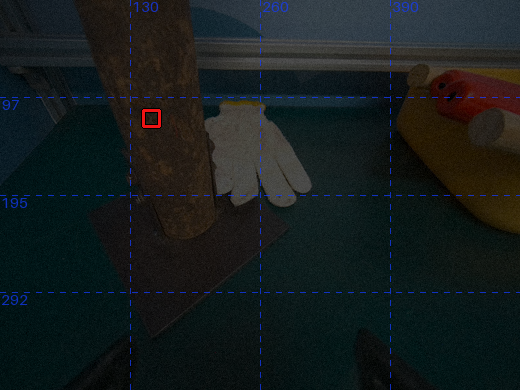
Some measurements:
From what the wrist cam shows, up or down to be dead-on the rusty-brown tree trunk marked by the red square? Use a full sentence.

As shown by the wrist cam, the gripper reaches the rusty-brown tree trunk marked by the red square in aim by moving up.

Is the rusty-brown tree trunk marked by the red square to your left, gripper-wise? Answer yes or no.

Yes

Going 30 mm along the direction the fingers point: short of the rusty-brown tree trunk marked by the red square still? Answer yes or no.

Yes

